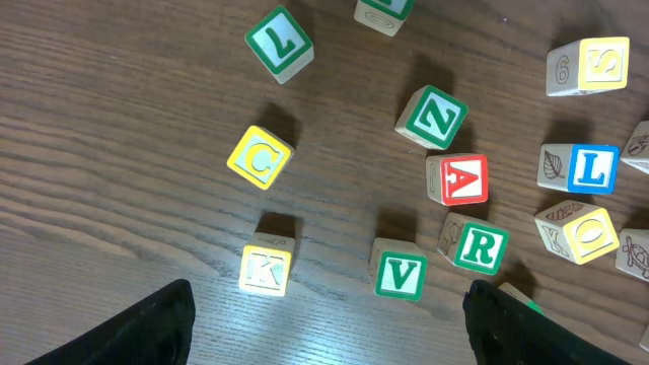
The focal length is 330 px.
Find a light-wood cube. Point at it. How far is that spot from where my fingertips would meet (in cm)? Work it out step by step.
Where the fingertips would meet: at (323, 299), depth ≈ 9.5 cm
Light-wood cube: at (575, 226), depth ≈ 20.8 cm
Forward = object depth - fingertip depth = 20.8 - 9.5 = 11.3 cm
Right of the fingertips ≈ 15.9 cm
Down from the fingertips ≈ -0.6 cm
Distance = √(forward² + right² + down²) = √(11.3² + 15.9² + (-0.6)²) = 19.5 cm
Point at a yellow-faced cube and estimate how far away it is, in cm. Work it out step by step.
Pixel: (262, 153)
Edge pixels: (246, 177), (274, 135)
Span in pixels = √((274 - 246)² + (177 - 135)²) = 50 px
True span ≈ 3.1 cm
Distance = focal length · true span / span in pixels = 330 · 3.1 / 50 = 20.5 cm
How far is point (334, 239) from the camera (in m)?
0.237
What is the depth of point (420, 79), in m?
0.225
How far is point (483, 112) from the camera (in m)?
0.228
